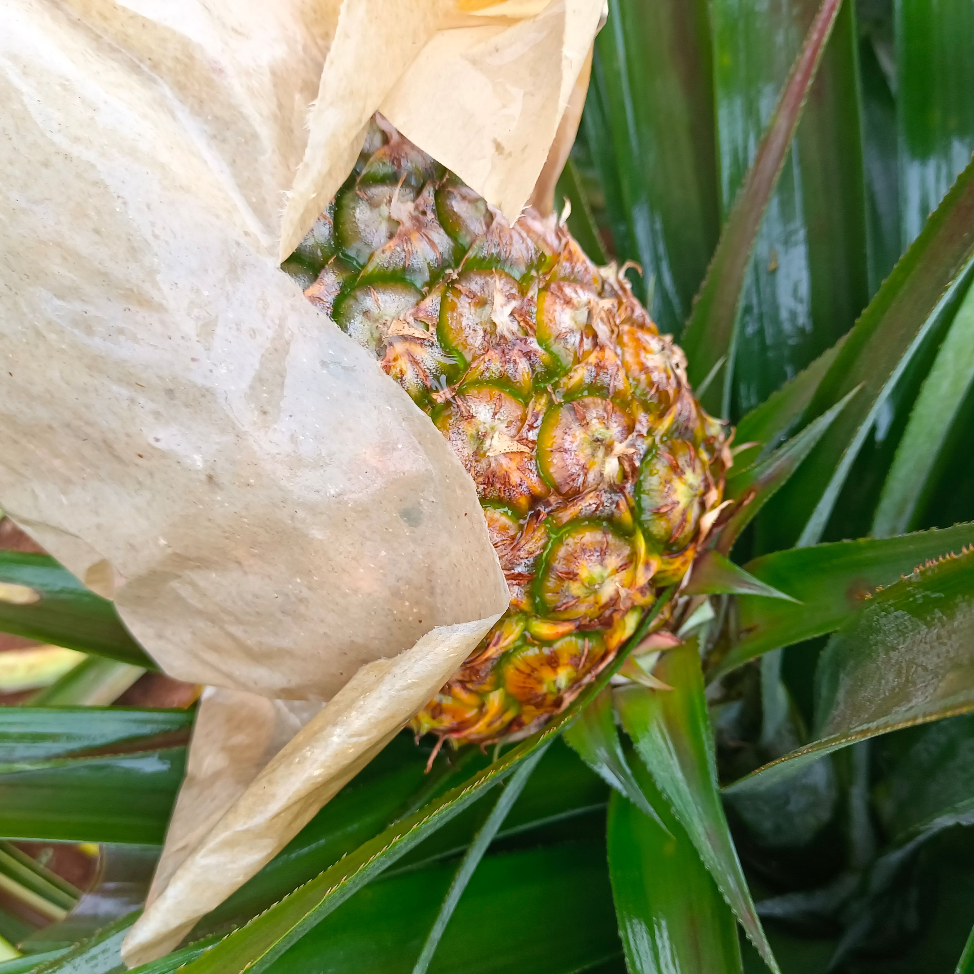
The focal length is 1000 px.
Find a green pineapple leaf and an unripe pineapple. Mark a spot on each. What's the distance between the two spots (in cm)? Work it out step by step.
Green pineapple leaf: at (690, 774), depth ~ 26.8 cm
Unripe pineapple: at (525, 419), depth ~ 27.1 cm
Difference across the image ~ 10.5 cm
Depth difference = 27.1 - 26.8 = 0.3 cm
Total distance = sqrt(difference across the image**2 + depth difference**2) = sqrt(10.5**2 + 0.3**2) = 10.5 cm
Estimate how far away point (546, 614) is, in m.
0.28
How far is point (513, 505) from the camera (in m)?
0.28
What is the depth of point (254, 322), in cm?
21.7
